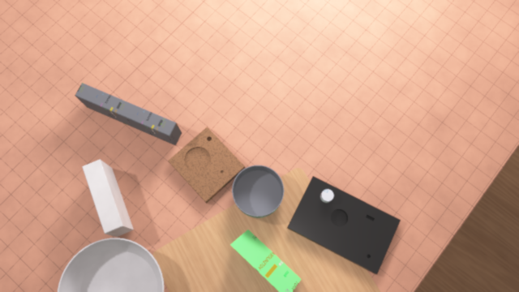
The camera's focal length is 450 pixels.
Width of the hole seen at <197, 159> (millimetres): 37
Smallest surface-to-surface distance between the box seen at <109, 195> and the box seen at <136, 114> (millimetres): 65
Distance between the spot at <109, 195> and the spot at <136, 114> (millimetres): 113
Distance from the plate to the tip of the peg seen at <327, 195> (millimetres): 14
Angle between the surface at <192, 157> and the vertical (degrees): 90
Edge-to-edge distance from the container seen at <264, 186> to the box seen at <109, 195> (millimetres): 142
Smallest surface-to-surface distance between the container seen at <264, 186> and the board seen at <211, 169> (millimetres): 5
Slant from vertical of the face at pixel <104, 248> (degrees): 27
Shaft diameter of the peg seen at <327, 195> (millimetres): 16
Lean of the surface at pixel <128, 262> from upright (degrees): 90
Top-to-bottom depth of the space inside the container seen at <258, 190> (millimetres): 25
